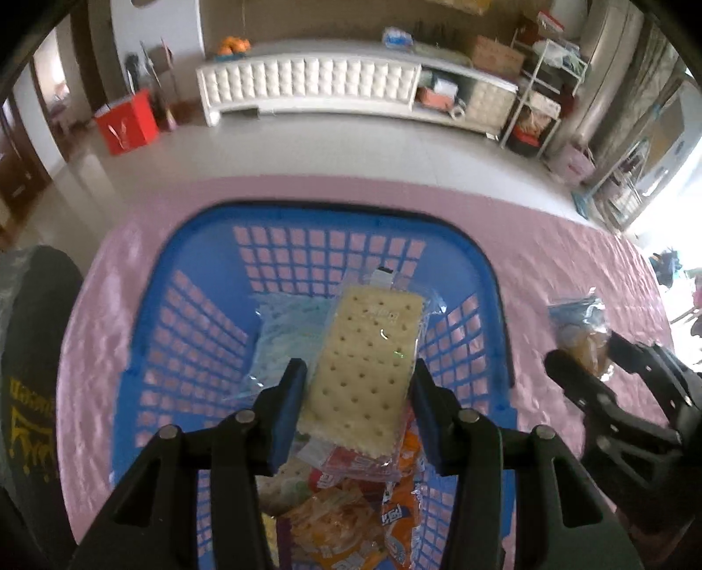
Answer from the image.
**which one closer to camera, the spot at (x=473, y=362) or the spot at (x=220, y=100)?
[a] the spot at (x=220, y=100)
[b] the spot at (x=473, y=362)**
b

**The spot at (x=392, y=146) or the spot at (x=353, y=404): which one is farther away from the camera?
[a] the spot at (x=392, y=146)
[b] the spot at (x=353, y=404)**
a

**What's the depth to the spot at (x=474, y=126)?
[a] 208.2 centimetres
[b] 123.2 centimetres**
b

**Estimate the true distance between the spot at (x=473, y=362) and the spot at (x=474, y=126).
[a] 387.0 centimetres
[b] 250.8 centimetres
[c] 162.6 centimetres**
c

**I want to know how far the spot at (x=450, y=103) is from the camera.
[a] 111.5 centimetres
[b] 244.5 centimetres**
a

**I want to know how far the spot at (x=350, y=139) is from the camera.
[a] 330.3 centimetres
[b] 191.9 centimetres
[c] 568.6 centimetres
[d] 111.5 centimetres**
d

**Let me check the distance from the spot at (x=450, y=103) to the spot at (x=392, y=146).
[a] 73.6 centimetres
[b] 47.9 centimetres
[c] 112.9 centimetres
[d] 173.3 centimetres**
b

